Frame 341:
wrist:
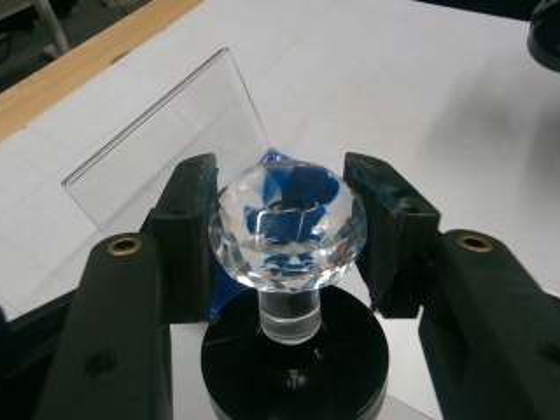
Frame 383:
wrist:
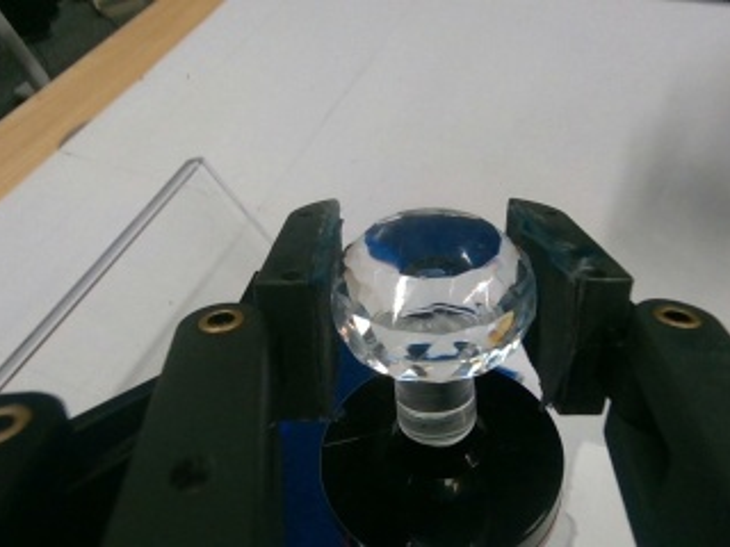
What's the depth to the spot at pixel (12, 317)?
Approximately 25.2 centimetres.
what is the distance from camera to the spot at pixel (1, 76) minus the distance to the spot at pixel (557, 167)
Approximately 134.2 centimetres.
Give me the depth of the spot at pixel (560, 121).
Approximately 28.8 centimetres.
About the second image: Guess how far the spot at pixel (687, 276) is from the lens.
Approximately 21.9 centimetres.
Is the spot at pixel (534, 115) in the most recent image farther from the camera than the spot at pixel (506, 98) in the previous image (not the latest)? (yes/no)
No.
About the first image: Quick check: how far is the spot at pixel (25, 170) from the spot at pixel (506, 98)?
Approximately 43.1 centimetres.
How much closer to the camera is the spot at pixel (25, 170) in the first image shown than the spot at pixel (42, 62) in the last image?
134.3 centimetres.
